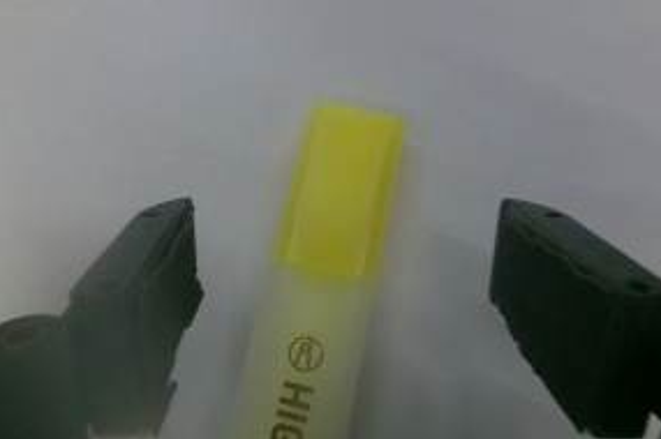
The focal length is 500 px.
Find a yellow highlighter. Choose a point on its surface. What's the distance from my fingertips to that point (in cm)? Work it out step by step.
Where the fingertips would meet: at (339, 229), depth ≈ 11.2 cm
Yellow highlighter: at (287, 437), depth ≈ 10.1 cm
Ahead = object depth - fingertip depth = 10.1 - 11.2 = -1.1 cm
Right of the fingertips ≈ -1.1 cm
Down from the fingertips ≈ 4.1 cm
Straight-line distance = √(ahead² + right² + down²) = √((-1.1)² + (-1.1)² + 4.1²) = 4.4 cm
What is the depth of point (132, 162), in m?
0.13
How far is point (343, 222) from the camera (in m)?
0.11
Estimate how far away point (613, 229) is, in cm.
12.2
